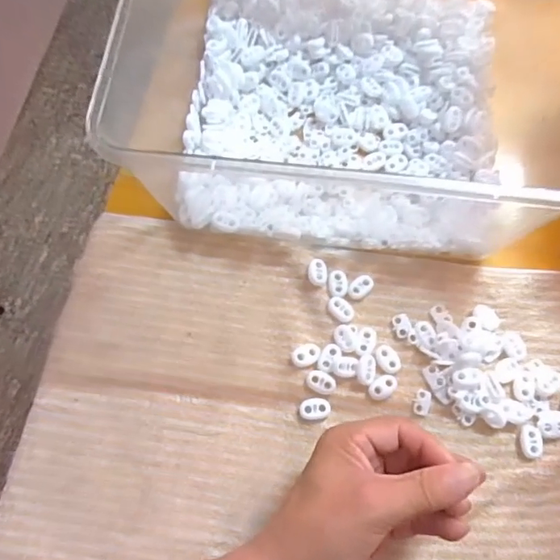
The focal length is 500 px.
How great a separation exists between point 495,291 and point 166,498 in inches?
11.47

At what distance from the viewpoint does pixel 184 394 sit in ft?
1.228

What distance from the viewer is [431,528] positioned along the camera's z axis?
0.296 metres

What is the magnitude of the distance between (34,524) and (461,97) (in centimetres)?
46.8

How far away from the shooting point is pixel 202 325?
391mm

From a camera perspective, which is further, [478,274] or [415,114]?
[415,114]

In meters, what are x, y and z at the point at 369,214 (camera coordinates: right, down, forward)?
(0.074, -0.054, 0.413)

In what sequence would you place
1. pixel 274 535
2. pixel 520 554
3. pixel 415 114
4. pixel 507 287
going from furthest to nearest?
pixel 415 114 > pixel 507 287 > pixel 520 554 > pixel 274 535

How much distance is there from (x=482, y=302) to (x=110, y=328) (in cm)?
29.1

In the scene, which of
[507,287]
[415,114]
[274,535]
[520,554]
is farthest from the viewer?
[415,114]

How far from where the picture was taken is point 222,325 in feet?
1.284

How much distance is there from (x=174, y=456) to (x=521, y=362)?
0.266 metres

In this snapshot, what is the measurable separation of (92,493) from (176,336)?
121mm

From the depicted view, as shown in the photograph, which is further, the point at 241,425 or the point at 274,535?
the point at 241,425

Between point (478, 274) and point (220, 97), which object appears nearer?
point (478, 274)

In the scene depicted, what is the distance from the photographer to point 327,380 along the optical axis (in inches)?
14.57

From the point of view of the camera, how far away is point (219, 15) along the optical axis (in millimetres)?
461

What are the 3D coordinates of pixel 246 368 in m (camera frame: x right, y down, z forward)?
(-0.025, 0.067, 0.380)

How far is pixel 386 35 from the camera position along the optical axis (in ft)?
1.497

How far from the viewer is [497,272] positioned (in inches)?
15.98

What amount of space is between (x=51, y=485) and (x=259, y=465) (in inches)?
5.67

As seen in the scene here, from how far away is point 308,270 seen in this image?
39.5 cm

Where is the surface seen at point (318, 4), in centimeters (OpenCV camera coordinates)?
(3.6, -25.2, 46.5)
